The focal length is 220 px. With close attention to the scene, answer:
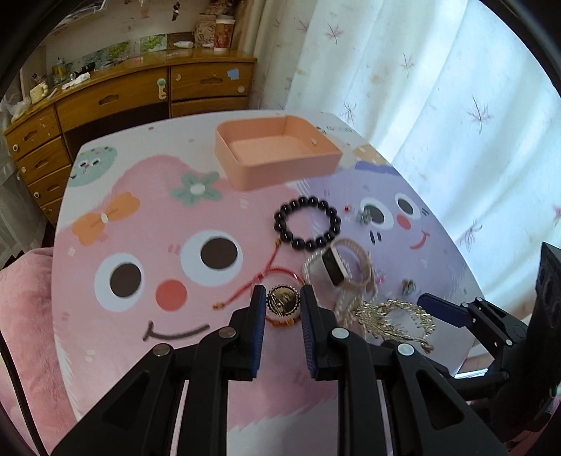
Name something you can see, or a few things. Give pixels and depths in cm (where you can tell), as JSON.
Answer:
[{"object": "pink-banded watch", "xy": [345, 266]}, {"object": "empty pink box", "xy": [277, 154]}, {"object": "cartoon table mat", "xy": [147, 210], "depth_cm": 23.7}, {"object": "gold pendant", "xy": [282, 300], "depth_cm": 12.4}, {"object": "pink blanket", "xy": [24, 316]}, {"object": "black bead bracelet", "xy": [308, 222]}]

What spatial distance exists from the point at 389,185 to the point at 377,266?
21.2cm

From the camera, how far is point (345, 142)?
0.448 meters

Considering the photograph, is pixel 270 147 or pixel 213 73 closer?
pixel 270 147

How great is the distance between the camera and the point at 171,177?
276 millimetres

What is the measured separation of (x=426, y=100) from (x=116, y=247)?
22.61 inches

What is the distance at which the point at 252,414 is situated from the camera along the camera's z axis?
0.146 metres

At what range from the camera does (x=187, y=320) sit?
18.2 centimetres

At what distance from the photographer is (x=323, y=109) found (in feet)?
1.860

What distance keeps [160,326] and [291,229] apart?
0.187 metres

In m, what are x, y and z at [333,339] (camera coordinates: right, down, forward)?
(0.020, 0.038, 0.073)

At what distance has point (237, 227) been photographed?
253 millimetres

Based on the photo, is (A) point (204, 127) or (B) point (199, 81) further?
(B) point (199, 81)

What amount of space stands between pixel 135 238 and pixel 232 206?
0.426 ft

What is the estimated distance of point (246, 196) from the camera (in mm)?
285

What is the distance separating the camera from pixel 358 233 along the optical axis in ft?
0.957

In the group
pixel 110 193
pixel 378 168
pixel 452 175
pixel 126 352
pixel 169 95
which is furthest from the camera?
pixel 169 95

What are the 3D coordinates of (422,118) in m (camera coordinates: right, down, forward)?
(0.294, -0.245, 0.320)
